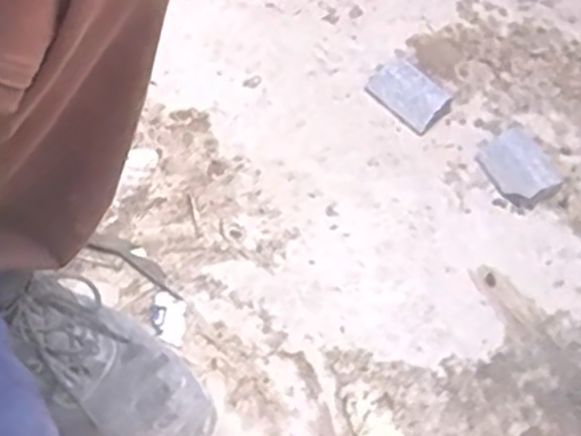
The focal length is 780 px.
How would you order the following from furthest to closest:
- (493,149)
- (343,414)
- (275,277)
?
(493,149) → (275,277) → (343,414)

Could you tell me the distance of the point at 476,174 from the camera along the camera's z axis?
0.784 meters

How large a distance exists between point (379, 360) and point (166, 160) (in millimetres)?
276

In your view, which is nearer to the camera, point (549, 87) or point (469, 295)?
point (469, 295)

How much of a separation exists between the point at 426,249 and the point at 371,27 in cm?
29.7

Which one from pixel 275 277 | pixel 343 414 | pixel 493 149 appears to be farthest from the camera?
pixel 493 149

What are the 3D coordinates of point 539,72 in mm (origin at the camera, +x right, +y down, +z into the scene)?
(261, -156, 881)

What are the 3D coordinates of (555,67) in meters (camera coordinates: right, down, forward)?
(0.279, -0.163, 0.889)

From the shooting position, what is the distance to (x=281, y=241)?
2.365 ft

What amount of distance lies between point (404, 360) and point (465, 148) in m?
0.242

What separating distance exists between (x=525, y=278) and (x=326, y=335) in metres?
0.187

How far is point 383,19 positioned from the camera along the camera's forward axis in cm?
91.2

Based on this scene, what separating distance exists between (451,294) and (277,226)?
0.161 m

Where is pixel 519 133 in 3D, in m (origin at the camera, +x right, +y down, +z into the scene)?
(0.222, -0.084, 0.816)

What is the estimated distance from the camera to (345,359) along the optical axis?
662 mm

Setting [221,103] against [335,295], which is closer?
[335,295]

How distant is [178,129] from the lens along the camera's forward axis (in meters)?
0.786

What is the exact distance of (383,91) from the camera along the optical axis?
2.741ft

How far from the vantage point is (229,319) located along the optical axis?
67.1cm

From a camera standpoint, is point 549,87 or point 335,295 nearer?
point 335,295

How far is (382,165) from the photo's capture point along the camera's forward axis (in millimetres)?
784

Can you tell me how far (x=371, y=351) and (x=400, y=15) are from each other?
0.424 metres

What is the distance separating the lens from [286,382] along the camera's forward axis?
643 millimetres
